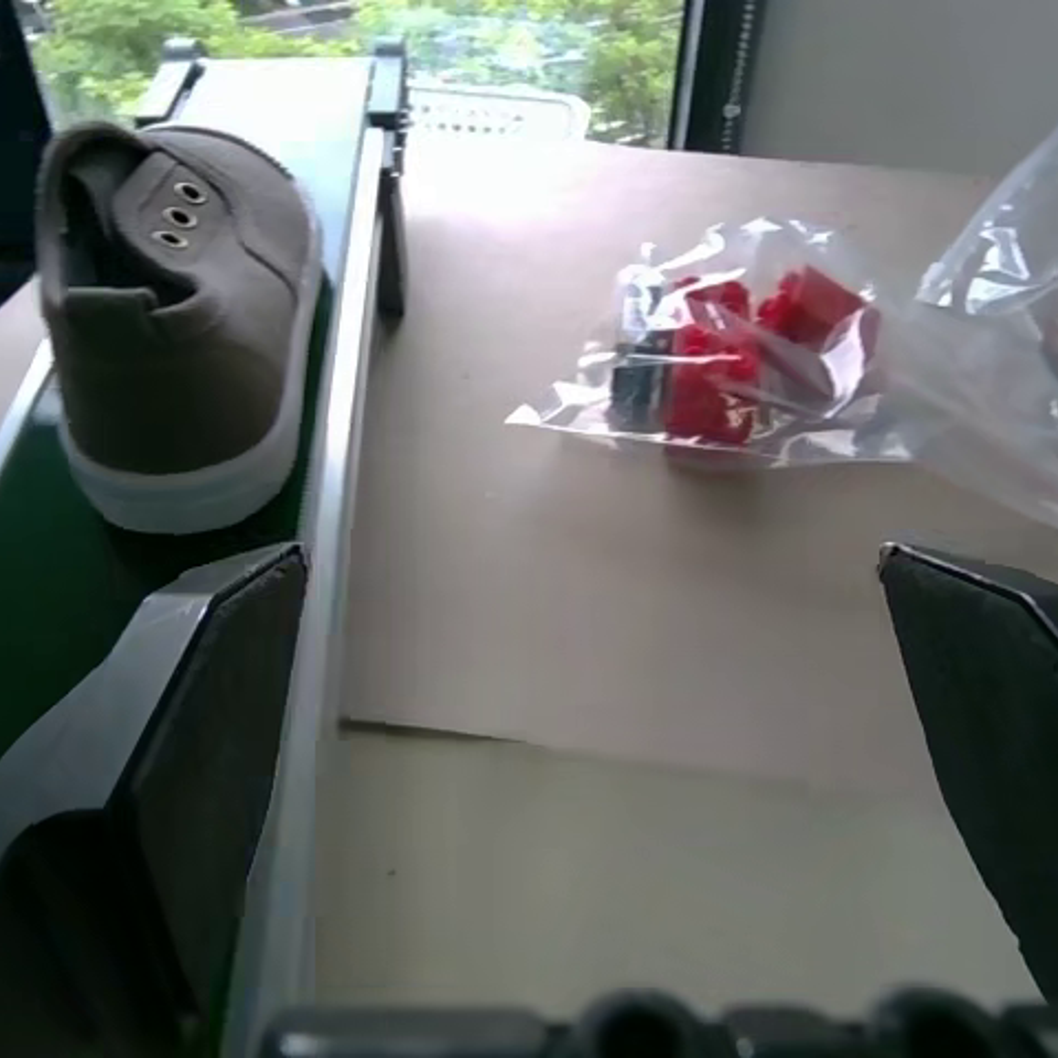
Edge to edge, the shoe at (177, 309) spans 61mm.
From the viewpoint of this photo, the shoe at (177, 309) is 182mm away.
